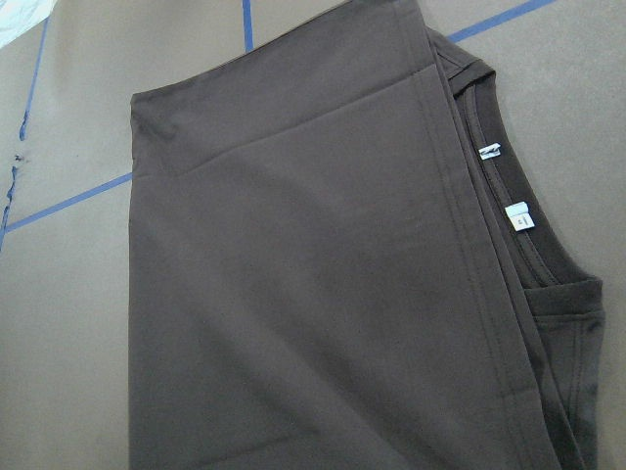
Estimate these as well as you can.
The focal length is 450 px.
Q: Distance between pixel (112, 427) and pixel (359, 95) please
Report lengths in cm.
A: Best guess: 36.3 cm.
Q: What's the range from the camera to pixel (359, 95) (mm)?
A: 395 mm or so.
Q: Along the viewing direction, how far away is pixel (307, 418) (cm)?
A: Estimated at 31.9 cm.
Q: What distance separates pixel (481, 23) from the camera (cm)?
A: It's about 36.3 cm away.
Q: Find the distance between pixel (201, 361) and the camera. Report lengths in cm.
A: It's roughly 37.7 cm from the lens.
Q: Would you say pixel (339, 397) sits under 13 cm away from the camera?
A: no
